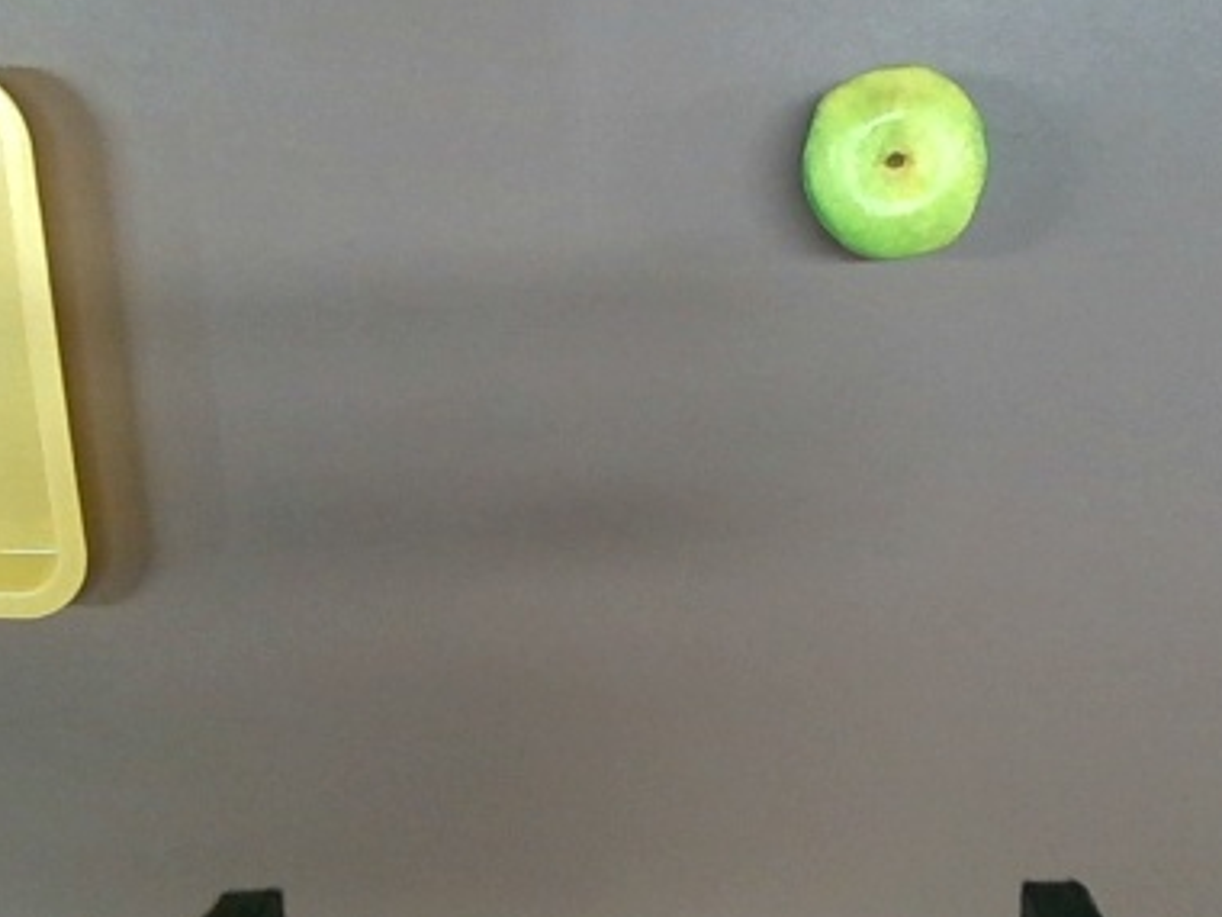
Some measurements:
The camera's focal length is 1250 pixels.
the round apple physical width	7.1 centimetres
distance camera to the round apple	48.8 centimetres
